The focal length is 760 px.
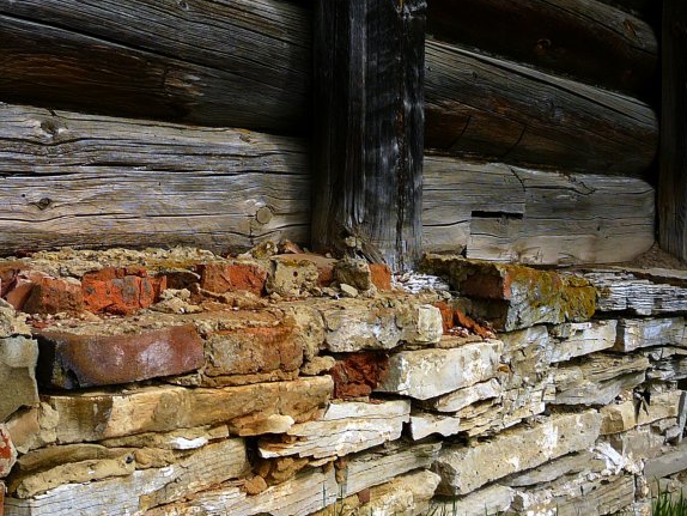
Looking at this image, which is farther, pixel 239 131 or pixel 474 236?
pixel 474 236

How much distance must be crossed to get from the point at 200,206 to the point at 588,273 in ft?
5.55

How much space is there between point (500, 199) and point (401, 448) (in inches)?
50.4

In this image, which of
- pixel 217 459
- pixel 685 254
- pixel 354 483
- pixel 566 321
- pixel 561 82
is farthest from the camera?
pixel 685 254

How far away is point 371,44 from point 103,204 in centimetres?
95

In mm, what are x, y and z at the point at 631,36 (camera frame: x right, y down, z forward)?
(1383, -1065, 3675)

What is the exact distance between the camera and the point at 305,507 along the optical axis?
73.6 inches

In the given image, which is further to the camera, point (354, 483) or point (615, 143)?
point (615, 143)

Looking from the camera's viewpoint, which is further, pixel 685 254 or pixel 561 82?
pixel 685 254

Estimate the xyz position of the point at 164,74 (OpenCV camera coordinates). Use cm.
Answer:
(-49, -50, 206)

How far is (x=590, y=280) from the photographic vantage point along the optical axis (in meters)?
2.81

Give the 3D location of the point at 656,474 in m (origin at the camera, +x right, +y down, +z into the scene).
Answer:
(1.26, 0.87, 3.14)

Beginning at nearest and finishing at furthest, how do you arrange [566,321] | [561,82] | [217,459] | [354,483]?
[217,459]
[354,483]
[566,321]
[561,82]

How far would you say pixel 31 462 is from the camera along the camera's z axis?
4.63 ft

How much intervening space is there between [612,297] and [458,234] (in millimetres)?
592

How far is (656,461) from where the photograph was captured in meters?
3.13

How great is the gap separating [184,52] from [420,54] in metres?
0.80

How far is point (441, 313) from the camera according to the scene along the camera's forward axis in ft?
7.30

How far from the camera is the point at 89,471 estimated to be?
4.85 ft

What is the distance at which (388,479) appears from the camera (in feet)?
6.89

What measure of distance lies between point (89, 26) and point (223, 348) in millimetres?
900

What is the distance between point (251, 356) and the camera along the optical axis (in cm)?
172

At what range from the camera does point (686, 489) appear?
3.28m
